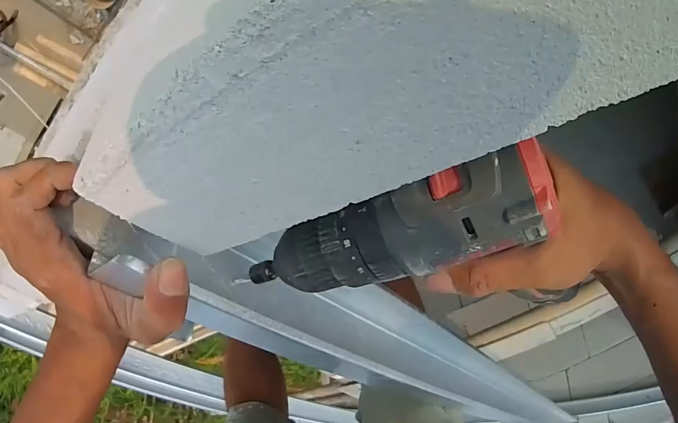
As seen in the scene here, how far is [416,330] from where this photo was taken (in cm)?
43.3

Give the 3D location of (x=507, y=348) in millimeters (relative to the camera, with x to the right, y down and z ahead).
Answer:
(682, 507, 1490)

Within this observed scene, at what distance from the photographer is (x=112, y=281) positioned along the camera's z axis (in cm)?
18.4

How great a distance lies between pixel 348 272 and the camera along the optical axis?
0.20 m

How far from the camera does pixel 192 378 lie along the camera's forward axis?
103.3cm

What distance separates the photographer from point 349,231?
0.20m

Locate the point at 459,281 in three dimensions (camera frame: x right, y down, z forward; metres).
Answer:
(0.060, 0.033, 0.199)

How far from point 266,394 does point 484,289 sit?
0.54 meters

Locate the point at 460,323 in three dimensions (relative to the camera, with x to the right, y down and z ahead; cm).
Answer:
(60.0, 51.2, 190.5)

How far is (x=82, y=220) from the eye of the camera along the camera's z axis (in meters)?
0.20

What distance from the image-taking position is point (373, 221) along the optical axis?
0.19m

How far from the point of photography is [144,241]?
21.9cm

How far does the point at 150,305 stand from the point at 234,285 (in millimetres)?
90

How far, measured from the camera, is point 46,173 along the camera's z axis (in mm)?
158
